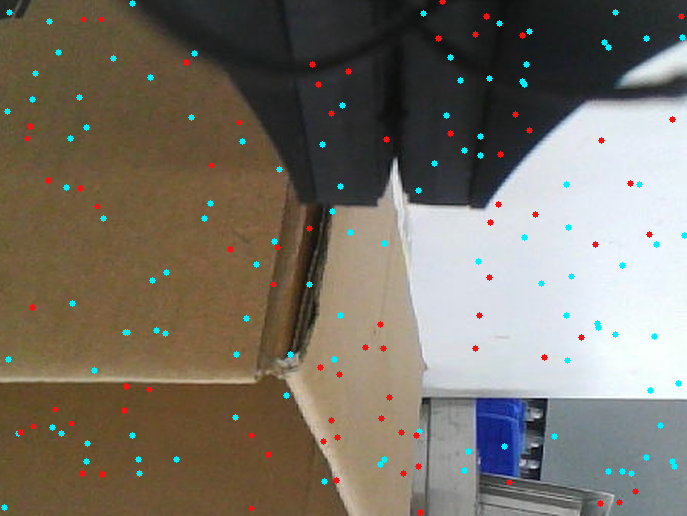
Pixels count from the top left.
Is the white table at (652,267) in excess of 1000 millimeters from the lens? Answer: No
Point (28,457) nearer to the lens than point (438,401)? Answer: Yes
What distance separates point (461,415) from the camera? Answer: 786 millimeters
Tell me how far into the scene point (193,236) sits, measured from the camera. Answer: 213 millimeters
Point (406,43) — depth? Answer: 80 millimeters
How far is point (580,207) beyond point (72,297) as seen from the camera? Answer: 313 millimeters
